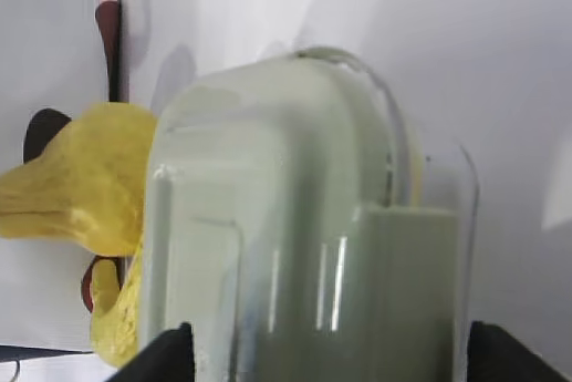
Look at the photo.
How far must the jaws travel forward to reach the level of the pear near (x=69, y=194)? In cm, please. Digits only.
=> 13.3
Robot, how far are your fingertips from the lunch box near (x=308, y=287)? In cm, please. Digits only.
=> 2.4
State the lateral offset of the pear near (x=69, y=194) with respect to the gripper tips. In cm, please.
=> left 11.1
